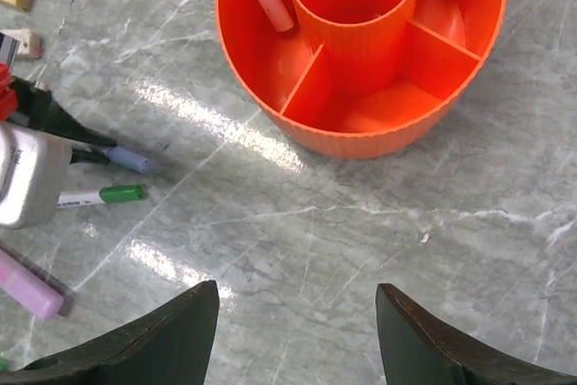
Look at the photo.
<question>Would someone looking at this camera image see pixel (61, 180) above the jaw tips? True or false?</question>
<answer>True.</answer>
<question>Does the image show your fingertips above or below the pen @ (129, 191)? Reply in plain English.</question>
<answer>In the image, the fingertips are below the pen @ (129, 191).</answer>
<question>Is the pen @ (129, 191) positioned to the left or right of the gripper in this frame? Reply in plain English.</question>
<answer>To center on the pen @ (129, 191), the arm must translate left.</answer>
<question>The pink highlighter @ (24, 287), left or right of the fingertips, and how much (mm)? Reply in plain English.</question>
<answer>The off-center distance of the pink highlighter @ (24, 287) from the gripper centerline is 220 mm to the left.</answer>
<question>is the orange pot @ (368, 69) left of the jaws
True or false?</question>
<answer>False.</answer>
